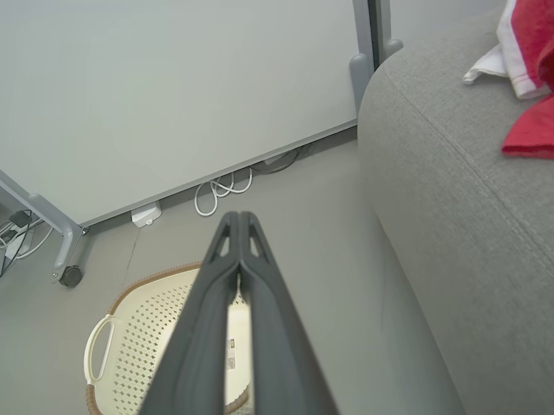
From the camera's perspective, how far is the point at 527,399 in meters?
0.19

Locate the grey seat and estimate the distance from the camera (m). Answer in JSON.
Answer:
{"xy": [479, 202], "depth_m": 0.230}

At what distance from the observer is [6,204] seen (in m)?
1.41

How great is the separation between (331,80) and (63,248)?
2.970 ft

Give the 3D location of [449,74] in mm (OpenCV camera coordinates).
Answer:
(179, -140, 310)

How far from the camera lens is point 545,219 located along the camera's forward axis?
19.3 centimetres

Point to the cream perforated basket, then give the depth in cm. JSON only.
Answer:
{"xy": [139, 329], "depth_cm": 53.1}

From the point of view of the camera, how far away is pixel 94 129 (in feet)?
2.10

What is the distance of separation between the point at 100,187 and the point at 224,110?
43.2cm

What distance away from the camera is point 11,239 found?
1044mm

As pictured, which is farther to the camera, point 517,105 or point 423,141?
point 423,141

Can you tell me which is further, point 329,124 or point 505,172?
point 329,124

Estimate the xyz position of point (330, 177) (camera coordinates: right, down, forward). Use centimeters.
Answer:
(13.9, -8.0, 77.0)

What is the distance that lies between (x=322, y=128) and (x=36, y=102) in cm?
69.6

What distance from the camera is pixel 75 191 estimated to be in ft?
2.48

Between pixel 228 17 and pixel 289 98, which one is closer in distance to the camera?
pixel 228 17

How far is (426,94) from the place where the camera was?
314 mm

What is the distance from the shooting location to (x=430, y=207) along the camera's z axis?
280 millimetres

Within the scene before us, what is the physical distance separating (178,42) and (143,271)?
1.886ft
